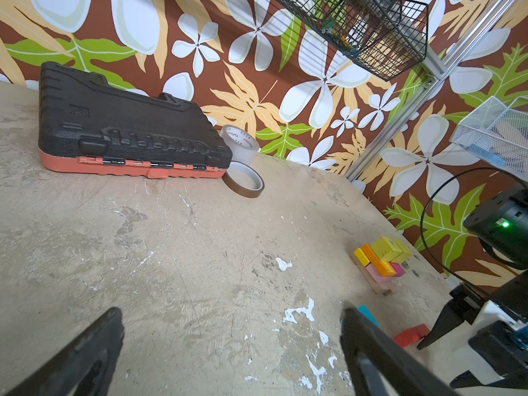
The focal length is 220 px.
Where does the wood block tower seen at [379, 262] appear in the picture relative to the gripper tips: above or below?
above
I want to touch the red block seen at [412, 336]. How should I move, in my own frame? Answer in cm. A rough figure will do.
right 27, down 24, forward 14
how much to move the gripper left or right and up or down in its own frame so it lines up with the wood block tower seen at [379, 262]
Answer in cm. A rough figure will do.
right 26, down 18
